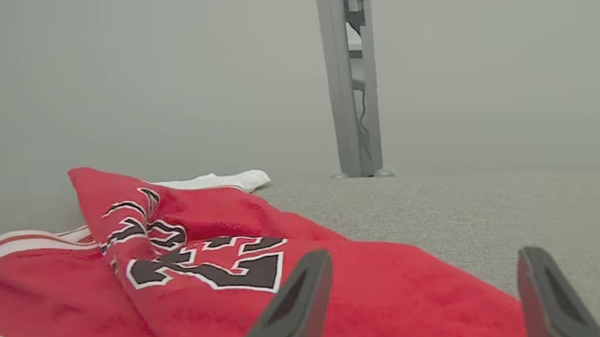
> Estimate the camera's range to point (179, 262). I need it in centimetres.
28.5
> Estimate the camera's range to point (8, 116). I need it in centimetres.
87.6
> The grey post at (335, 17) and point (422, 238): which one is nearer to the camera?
point (422, 238)
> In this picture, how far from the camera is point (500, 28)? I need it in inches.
23.9
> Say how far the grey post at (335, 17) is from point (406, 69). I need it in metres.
0.122
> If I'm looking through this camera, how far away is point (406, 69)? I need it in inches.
26.3
